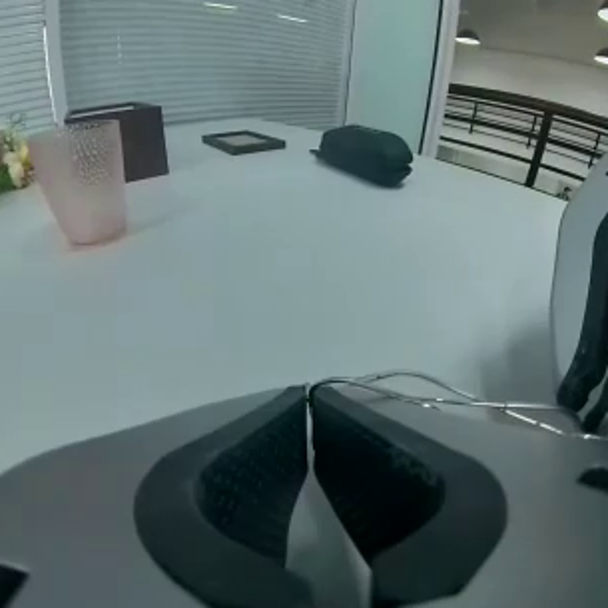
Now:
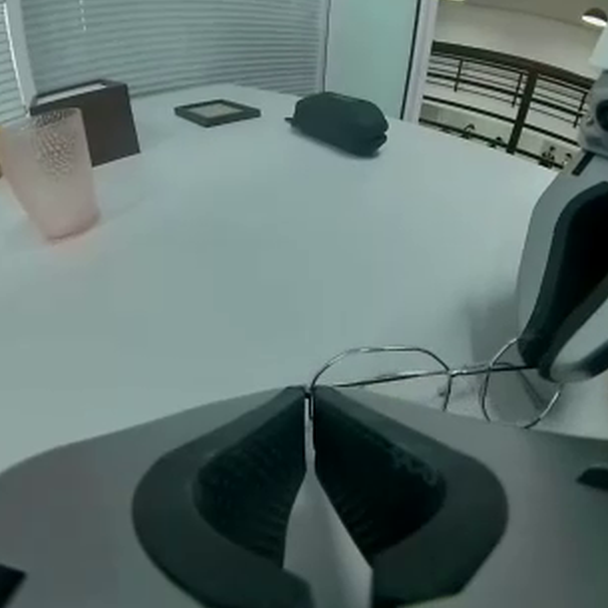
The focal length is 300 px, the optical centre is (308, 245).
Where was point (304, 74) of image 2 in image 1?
[325, 113]
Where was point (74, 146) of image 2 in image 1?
[110, 154]
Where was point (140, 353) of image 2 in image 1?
[161, 361]
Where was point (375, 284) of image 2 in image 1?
[405, 305]
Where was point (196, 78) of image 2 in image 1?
[223, 111]
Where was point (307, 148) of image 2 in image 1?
[331, 178]
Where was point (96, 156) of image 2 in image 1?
[128, 169]
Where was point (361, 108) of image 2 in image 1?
[386, 140]
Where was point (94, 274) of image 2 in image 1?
[118, 281]
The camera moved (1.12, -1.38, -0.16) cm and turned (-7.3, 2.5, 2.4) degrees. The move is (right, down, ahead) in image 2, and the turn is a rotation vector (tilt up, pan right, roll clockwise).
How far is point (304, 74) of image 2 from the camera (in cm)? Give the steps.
In image 1: (325, 113)
Lens distortion: too large to triangulate
Depth by eye ~ 117.3 cm
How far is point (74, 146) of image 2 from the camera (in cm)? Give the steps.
In image 1: (110, 154)
Lens distortion: too large to triangulate
Depth by eye ~ 19.8 cm
